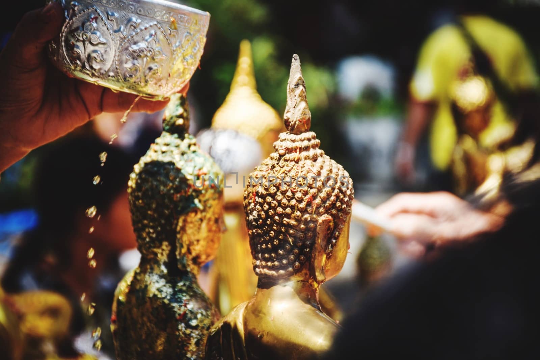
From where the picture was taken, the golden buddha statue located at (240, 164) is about 76 cm away.
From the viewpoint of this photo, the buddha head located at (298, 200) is 47 cm away.
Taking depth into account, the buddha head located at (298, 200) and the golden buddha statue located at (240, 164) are 29 cm apart.
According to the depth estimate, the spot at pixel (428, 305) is 35 cm from the camera.
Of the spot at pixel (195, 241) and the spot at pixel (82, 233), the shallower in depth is the spot at pixel (195, 241).
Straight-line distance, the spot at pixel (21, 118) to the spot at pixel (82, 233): 30 cm.
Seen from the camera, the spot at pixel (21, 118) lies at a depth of 53 cm.
